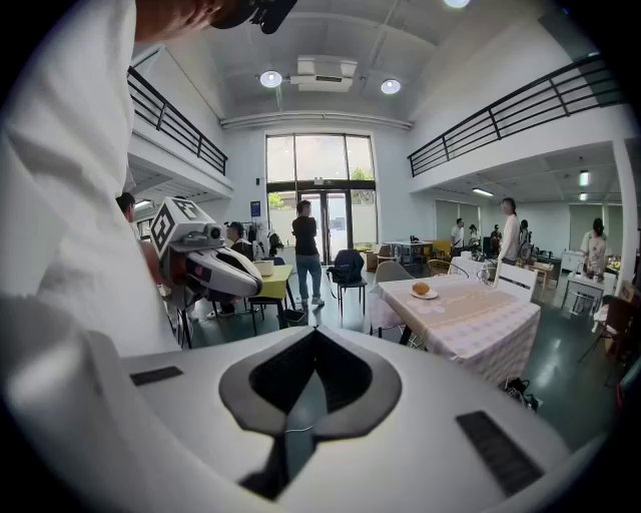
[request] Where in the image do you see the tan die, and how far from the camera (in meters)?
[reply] Not in frame.
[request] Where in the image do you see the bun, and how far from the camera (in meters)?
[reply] 422,289, 0.69 meters
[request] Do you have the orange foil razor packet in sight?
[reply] No.
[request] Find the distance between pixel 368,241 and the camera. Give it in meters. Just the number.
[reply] 4.96
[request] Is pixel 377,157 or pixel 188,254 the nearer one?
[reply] pixel 188,254
